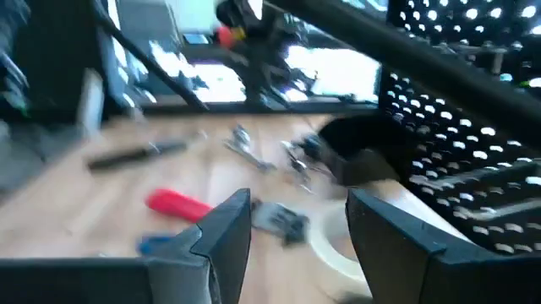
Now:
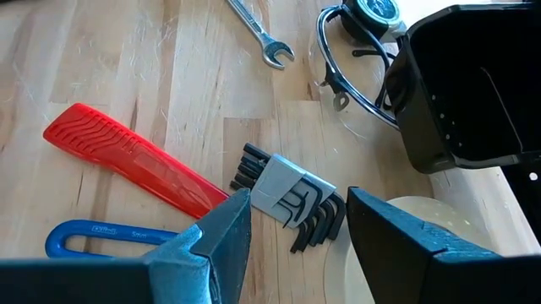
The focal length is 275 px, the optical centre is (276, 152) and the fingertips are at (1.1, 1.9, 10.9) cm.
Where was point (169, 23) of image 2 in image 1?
[209, 166]
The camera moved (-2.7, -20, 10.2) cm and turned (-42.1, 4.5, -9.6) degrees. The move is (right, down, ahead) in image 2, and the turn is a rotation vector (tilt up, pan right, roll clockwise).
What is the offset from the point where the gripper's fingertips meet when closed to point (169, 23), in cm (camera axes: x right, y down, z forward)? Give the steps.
Same point in image 1: (209, 166)
Lens distortion: small
Without the rotation = (209, 166) rotated by (42.1, -4.5, 9.6) degrees = (179, -95)
Parallax in y = -95 - 23 = -118 px
Pixels from centre = -95 - 152 = -247 px
Depth = (focal length * move down - pixels from centre * move ahead) / parallax = (275 * (-20) - (-247) * 10.2) / (-118) = (-5500 - (-2519.4)) / (-118) = -2980.6 / (-118) = 25.3 cm
Right of the camera: about -9.9 cm
Down from the camera: about -12.1 cm
Offset = (right, down, depth) - fingertips = (-9.9, -12.1, 25.3) - (1.1, 1.9, 10.9) = (-11.0, -14.0, 14.4) cm
Between the fingers? no
